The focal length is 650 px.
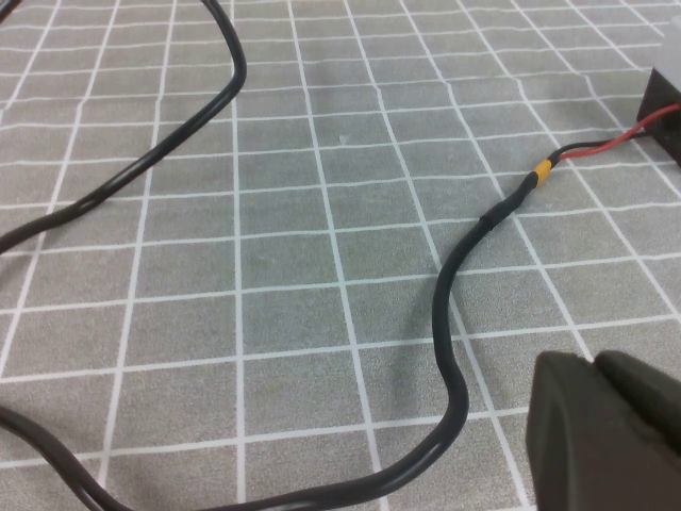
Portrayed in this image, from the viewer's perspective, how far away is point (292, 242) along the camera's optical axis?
1.067ft

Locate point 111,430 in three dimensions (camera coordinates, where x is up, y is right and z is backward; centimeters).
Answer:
(-6.6, -9.0, -25.4)

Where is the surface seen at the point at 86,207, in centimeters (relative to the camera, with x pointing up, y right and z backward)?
(2.9, -13.6, -34.6)

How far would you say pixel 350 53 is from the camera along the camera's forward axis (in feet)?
1.546

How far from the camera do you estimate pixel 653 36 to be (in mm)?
477

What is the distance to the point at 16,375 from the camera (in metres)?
0.277

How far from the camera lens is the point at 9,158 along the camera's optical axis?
39.0 cm

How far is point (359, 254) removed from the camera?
316 millimetres

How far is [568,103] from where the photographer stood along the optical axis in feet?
1.351

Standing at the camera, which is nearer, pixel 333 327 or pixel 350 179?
pixel 333 327

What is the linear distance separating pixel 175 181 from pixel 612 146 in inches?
9.92

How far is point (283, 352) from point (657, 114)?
25.7 cm

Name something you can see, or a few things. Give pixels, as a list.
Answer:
- black cable [442, 319]

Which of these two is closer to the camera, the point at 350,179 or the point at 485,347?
the point at 485,347

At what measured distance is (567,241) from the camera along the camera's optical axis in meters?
0.317

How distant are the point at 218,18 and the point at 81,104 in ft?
0.390

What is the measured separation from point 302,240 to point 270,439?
11.2cm

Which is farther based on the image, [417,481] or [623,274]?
[623,274]
